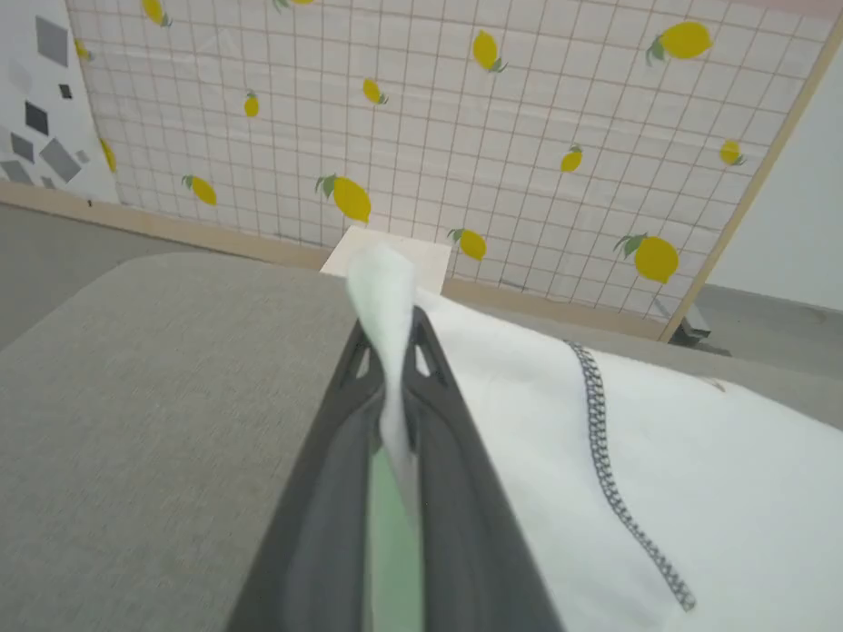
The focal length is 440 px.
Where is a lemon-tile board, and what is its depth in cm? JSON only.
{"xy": [529, 120], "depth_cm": 73.6}
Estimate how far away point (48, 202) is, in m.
1.10
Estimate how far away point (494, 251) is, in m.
0.88
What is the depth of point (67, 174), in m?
1.03
